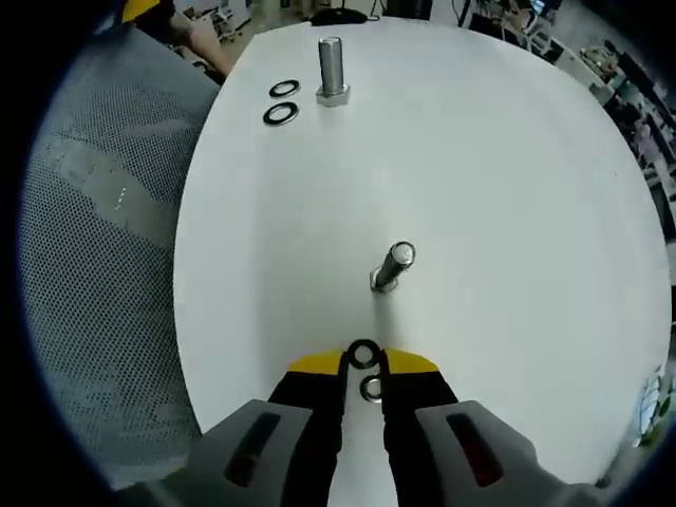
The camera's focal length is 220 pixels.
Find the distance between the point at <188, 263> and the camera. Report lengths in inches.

5.6 inches

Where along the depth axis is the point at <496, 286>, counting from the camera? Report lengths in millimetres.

137 millimetres

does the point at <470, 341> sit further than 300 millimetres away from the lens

no

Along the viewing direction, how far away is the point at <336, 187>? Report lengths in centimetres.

15.7 centimetres

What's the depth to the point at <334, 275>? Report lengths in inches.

5.5 inches

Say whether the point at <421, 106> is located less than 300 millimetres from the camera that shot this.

yes

